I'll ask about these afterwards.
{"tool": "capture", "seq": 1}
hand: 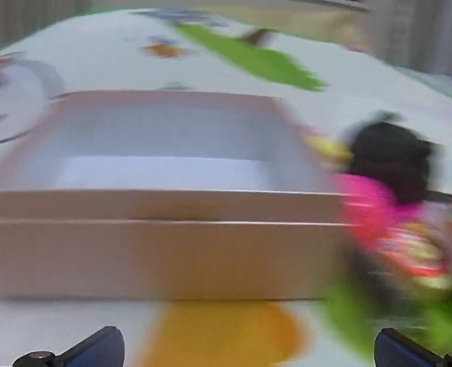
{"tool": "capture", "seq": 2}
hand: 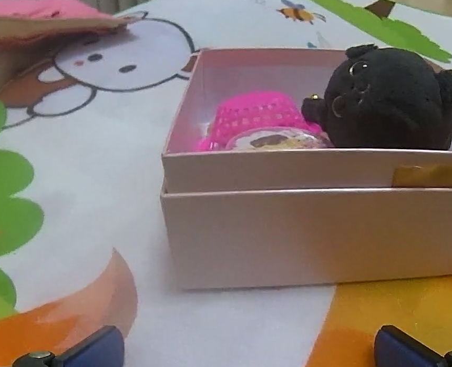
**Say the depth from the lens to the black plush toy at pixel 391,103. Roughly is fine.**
6 inches.

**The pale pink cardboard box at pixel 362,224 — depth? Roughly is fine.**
6 inches.

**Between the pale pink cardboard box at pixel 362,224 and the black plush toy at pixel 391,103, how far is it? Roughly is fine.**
2 inches.

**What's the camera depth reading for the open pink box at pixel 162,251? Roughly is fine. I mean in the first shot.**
8 inches.

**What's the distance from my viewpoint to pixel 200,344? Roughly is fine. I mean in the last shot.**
6 inches.

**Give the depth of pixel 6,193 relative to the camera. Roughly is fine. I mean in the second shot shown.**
10 inches.

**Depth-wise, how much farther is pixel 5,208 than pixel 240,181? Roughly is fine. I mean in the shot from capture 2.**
3 inches.

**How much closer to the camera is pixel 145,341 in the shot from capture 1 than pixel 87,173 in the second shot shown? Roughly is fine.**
3 inches.

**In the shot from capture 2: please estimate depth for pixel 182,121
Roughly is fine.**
7 inches.

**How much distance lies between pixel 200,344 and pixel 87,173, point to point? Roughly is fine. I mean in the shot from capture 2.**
6 inches.

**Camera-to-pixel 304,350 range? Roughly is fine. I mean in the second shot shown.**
6 inches.

